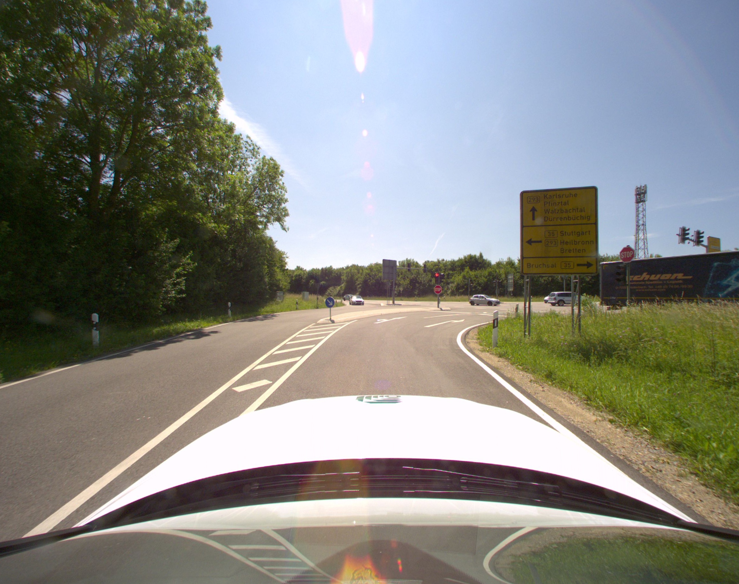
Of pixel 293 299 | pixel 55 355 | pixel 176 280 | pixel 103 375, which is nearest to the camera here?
pixel 103 375

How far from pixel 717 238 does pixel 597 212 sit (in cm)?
3041

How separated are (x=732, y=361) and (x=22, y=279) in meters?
17.5

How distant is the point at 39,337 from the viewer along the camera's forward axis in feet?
29.7

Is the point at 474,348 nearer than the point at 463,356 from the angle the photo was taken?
No

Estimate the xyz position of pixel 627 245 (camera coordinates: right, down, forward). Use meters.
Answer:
(14.42, -2.49, 15.77)

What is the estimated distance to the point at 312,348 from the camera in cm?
749

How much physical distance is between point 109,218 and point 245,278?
38.3 feet

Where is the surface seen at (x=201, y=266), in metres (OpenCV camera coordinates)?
(-11.54, -1.56, 18.47)

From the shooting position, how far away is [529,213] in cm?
822

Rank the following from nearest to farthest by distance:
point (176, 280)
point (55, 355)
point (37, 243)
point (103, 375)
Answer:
point (103, 375)
point (55, 355)
point (37, 243)
point (176, 280)

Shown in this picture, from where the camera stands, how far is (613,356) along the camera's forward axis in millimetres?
5775

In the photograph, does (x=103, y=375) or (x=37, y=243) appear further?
(x=37, y=243)

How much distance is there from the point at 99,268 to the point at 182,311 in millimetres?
5550

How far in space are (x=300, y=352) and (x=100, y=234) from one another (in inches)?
458

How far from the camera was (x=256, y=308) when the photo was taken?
24760mm

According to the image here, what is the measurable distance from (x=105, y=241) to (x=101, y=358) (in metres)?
7.47

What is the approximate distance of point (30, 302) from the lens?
8847 millimetres

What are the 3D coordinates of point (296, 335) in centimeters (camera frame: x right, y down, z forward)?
(-280, 158, 989)

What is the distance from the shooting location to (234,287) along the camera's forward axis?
21947mm

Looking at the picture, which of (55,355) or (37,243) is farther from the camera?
(37,243)

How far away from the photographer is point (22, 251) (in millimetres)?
8830

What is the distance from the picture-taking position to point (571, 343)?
22.4 feet
